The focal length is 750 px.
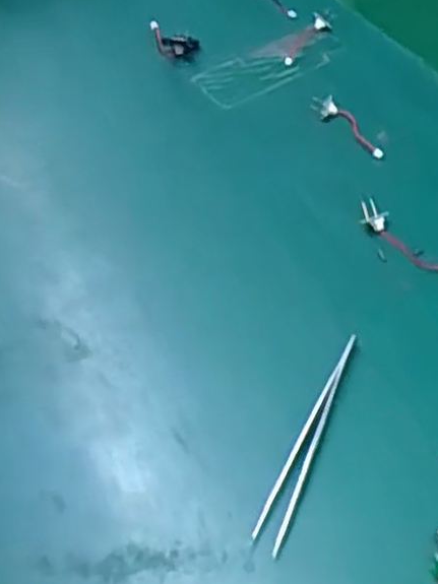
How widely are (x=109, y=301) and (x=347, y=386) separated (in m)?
0.13

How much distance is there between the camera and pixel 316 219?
0.41 metres

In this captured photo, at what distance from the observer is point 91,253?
0.41 meters

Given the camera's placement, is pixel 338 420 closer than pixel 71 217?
Yes

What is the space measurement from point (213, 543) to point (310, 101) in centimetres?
29.1

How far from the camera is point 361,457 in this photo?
12.27 inches

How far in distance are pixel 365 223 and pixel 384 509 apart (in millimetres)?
158

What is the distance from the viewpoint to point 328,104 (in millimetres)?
468

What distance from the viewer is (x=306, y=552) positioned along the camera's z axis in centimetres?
28.7

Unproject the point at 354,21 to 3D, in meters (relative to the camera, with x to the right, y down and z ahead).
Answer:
(0.098, -0.196, 0.536)

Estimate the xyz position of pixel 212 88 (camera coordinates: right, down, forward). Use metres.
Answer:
(-0.004, -0.138, 0.504)

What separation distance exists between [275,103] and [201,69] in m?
0.07

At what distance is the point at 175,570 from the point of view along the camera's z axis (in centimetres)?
29.0

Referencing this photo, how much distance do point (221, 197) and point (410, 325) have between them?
5.34 inches

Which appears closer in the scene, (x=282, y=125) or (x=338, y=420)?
(x=338, y=420)

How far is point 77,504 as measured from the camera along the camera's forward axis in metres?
0.31

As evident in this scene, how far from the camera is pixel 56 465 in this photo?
1.056 feet

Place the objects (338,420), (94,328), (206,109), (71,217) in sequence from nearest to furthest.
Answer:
1. (338,420)
2. (94,328)
3. (71,217)
4. (206,109)

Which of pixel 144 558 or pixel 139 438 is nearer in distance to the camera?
pixel 144 558

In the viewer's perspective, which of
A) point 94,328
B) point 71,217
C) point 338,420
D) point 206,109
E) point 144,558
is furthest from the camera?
point 206,109

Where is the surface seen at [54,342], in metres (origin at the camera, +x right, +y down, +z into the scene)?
(-0.079, 0.024, 0.367)

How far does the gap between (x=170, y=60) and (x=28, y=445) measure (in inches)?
12.19

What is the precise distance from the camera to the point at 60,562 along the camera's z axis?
296 mm
